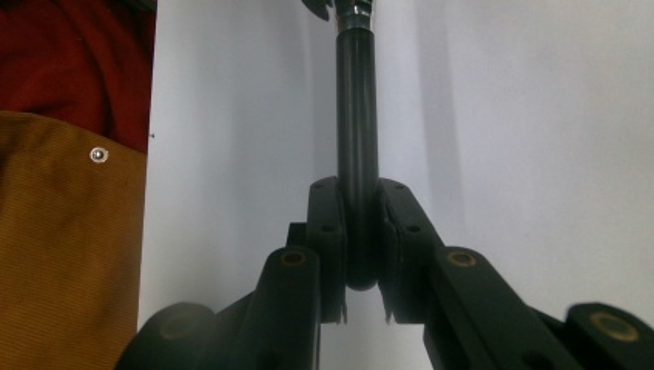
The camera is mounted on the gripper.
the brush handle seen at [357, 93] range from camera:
8.3 cm
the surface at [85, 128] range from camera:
21.9 cm
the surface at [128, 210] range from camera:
21.4 cm
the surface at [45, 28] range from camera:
24.0 cm
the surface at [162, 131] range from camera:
16.9 cm
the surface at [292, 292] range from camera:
5.7 cm
